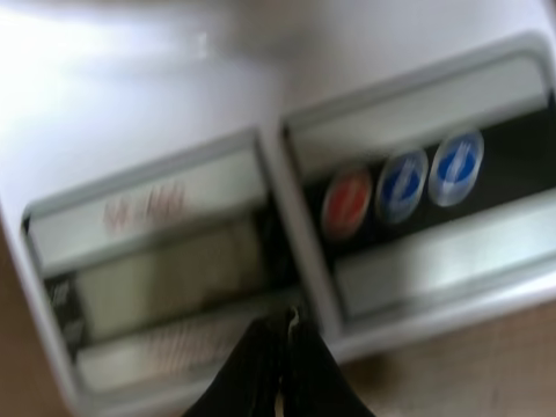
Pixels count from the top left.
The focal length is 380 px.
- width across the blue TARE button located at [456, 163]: 0.5 inches
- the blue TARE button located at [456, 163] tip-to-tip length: 0.7 inches
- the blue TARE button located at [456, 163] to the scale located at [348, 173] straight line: 1.1 inches
